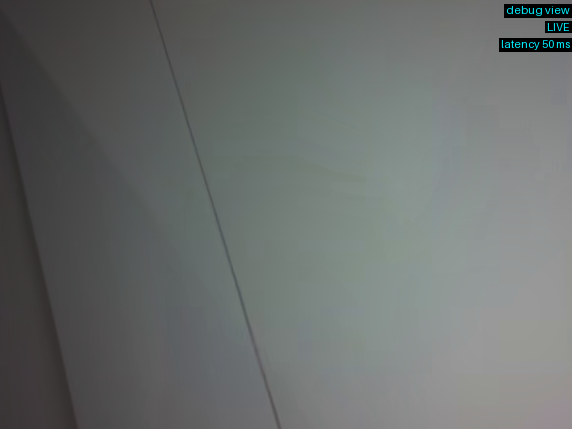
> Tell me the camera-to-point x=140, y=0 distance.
Around 704 millimetres
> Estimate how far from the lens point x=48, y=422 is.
Around 820 millimetres
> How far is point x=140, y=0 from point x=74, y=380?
Around 451 millimetres
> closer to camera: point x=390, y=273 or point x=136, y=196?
Point x=390, y=273
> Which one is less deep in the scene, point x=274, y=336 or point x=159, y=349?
Point x=274, y=336
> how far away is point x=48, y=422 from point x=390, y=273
Around 570 millimetres
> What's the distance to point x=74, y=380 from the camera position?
Around 784 millimetres
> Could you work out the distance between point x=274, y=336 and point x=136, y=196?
Around 253 millimetres
